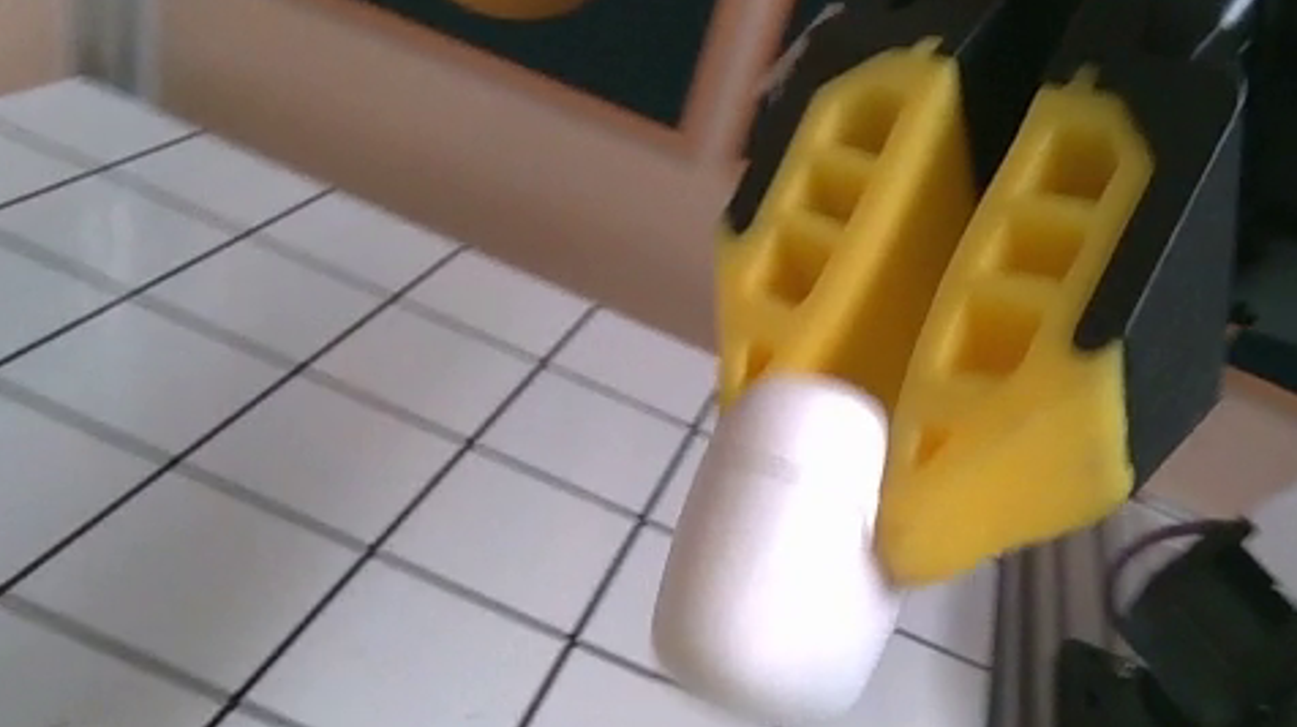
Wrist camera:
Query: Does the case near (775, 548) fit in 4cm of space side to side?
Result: Yes.
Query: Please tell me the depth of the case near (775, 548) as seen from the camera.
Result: 0.13m.
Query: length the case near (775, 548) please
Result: 0.04m.
